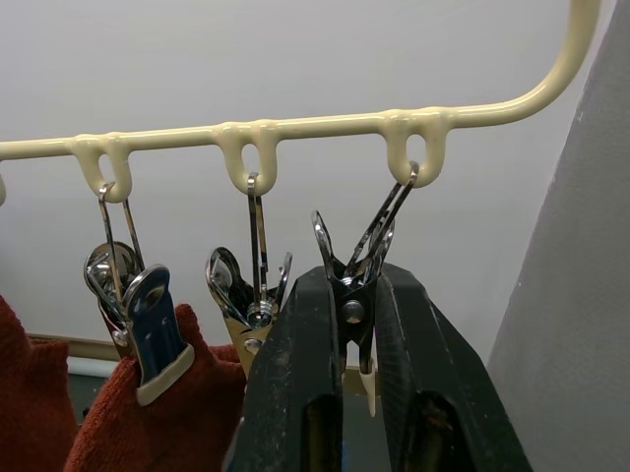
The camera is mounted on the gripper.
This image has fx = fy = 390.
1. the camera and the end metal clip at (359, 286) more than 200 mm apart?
no
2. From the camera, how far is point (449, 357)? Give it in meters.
0.066 m
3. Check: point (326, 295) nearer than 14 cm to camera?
yes
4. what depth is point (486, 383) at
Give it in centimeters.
6.3 cm
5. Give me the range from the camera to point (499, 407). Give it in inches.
2.4 in
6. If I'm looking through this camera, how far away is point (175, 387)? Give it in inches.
4.9 in
